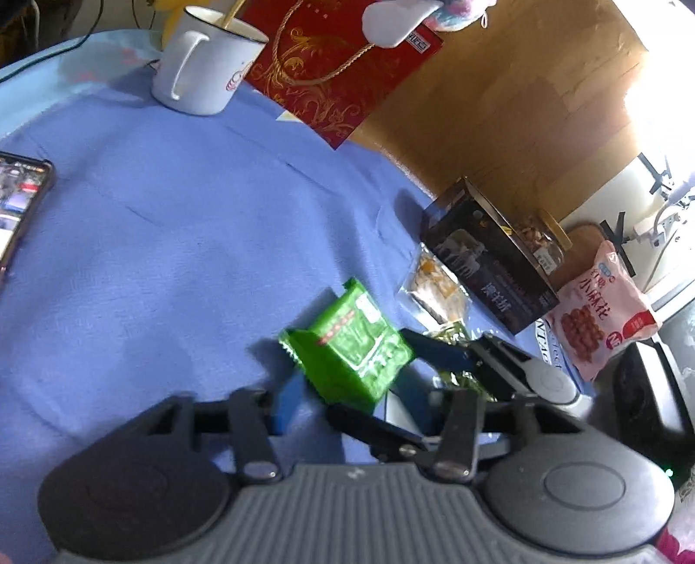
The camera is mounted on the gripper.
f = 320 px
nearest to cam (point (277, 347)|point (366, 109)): point (277, 347)
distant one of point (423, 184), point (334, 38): point (423, 184)
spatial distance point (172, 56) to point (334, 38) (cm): 20.3
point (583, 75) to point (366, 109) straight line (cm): 38.8
